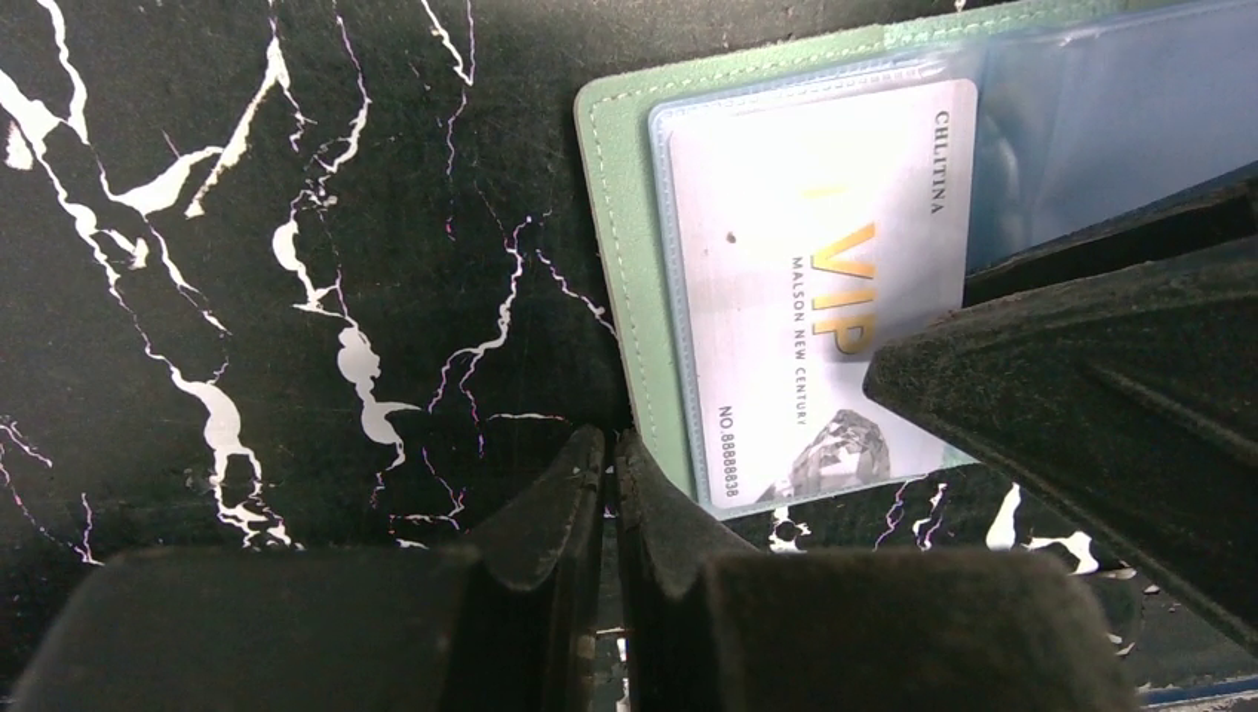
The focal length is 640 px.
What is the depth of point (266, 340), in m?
0.131
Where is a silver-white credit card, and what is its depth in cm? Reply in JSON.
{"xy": [819, 184], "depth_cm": 11.9}
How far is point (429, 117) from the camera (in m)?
0.116
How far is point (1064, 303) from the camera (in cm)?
9.2
